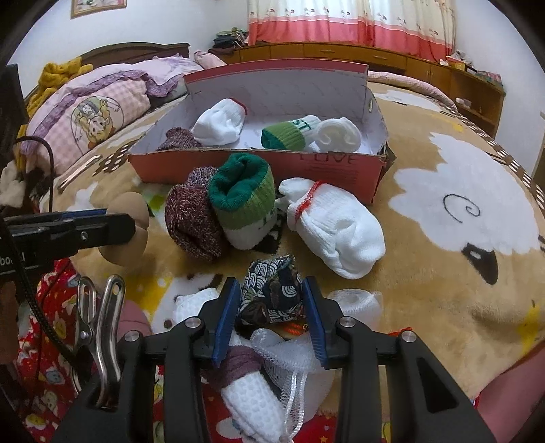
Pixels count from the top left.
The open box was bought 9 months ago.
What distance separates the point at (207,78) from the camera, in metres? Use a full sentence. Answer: The distance between the camera and the point at (207,78) comes out to 0.248 m.
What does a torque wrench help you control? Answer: It helps you control how tightly a bolt or nut is turned.
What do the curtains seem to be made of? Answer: Thin fabric
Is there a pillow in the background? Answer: Yes, there is
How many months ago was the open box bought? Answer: 9 months
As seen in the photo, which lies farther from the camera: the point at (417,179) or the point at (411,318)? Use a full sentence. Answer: Of the point at (417,179) and the point at (411,318), the more remote from the camera is the point at (417,179).
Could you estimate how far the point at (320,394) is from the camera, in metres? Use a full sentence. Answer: Along the camera's viewing axis, the point at (320,394) is 0.081 m out.
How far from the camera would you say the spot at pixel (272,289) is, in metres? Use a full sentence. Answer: The range from the camera to the spot at pixel (272,289) is 0.107 m.
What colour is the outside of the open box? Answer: Dark red
